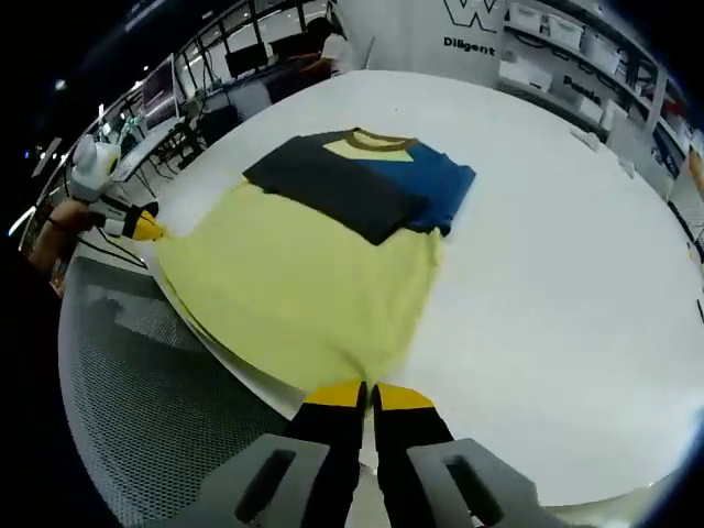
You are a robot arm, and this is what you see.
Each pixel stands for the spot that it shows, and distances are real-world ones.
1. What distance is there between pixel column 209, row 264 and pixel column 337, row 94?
It comes to 663mm.
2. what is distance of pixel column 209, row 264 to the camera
Looks like 249mm.
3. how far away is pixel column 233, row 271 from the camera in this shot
240mm or so.
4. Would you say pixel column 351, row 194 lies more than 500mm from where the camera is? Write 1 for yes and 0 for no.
0
